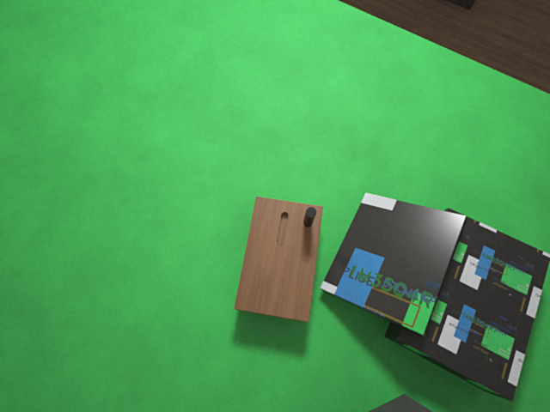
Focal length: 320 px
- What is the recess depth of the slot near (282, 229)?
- 0.5 centimetres.
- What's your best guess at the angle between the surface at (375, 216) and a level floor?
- 28 deg.
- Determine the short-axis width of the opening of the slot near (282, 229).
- 0.6 centimetres.
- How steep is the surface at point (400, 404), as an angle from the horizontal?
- 90 deg.
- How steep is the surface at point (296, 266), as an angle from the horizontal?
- 0 deg.
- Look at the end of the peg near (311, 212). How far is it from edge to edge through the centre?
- 0.8 centimetres.
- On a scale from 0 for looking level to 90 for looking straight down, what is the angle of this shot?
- 71 deg.
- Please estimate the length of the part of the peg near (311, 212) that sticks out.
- 2.9 centimetres.
